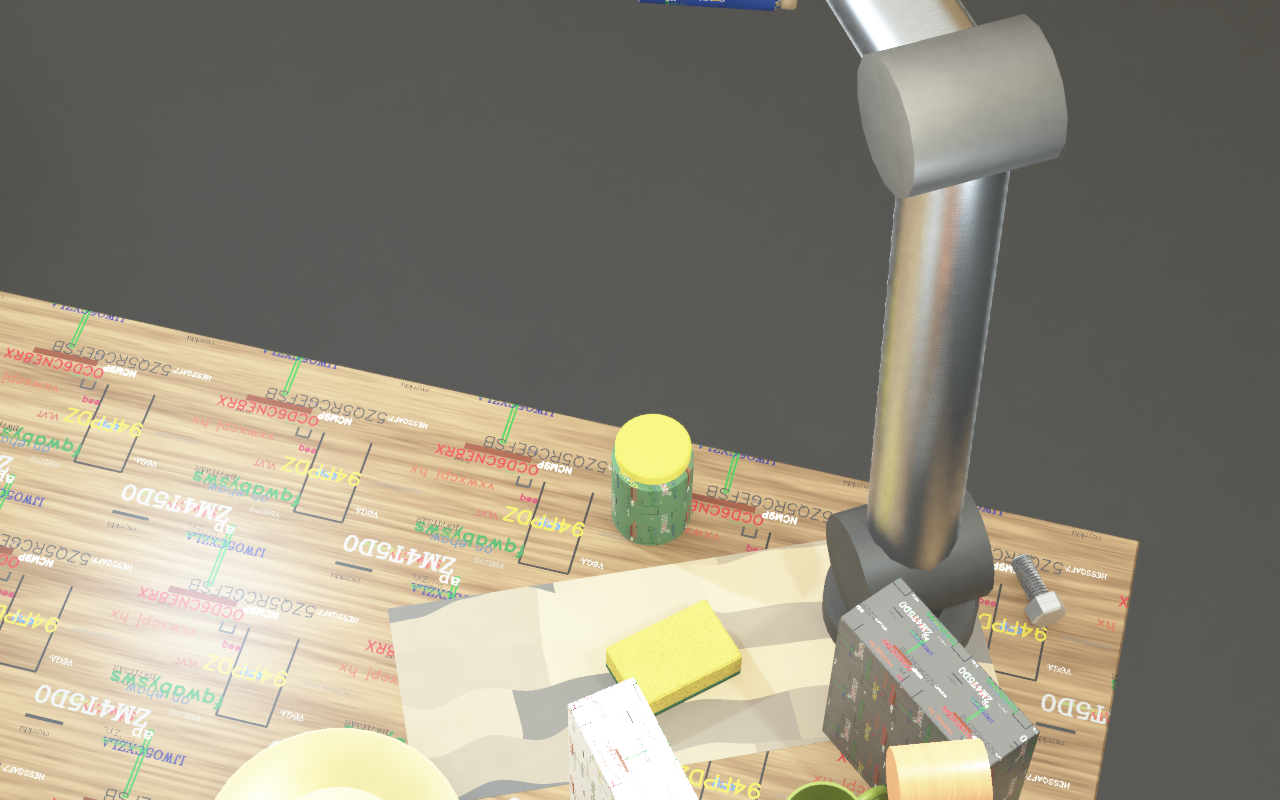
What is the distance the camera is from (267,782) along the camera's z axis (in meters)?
2.27

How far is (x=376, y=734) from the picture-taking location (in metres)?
2.29

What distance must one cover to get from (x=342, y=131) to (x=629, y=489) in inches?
55.25

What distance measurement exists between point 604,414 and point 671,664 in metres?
1.06

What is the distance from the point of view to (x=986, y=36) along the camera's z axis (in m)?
1.83

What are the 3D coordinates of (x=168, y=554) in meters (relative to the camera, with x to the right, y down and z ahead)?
(-0.438, 0.143, 2.411)

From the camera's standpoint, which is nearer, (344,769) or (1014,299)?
(344,769)

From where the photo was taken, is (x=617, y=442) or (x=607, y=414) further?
(x=607, y=414)

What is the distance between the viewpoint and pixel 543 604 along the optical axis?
93.96 inches

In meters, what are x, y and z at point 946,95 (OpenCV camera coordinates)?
(0.213, -0.212, 1.805)

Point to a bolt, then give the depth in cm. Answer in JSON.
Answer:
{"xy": [1037, 594], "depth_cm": 237.2}

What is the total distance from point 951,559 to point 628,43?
5.298 ft

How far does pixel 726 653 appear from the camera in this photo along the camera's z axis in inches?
91.45

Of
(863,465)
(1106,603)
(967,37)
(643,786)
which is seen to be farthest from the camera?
(863,465)

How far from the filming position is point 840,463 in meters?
3.32

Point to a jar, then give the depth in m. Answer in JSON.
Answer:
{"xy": [652, 480], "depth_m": 2.325}

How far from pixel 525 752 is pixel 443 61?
160.1 cm

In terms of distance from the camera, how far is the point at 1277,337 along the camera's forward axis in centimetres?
343.5

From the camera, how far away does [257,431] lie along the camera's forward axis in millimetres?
2488
